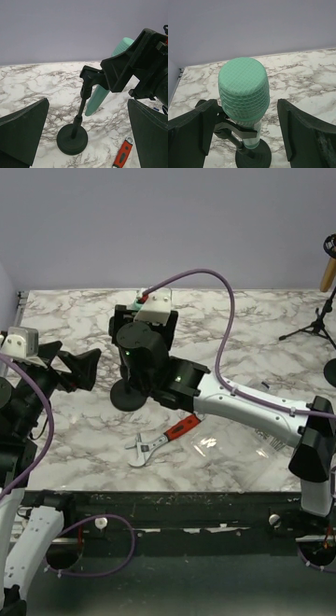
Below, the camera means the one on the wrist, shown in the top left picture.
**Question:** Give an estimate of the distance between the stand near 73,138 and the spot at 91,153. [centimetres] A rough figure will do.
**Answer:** Straight line: 8 cm.

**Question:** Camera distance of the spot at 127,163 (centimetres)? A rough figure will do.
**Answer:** 46 cm.

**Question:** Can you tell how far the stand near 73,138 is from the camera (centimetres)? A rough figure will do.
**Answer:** Depth: 47 cm.

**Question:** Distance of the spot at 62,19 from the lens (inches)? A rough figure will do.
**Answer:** I'd say 24 in.

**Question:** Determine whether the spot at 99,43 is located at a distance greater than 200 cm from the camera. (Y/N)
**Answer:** N

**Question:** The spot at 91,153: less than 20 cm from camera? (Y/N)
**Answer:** N

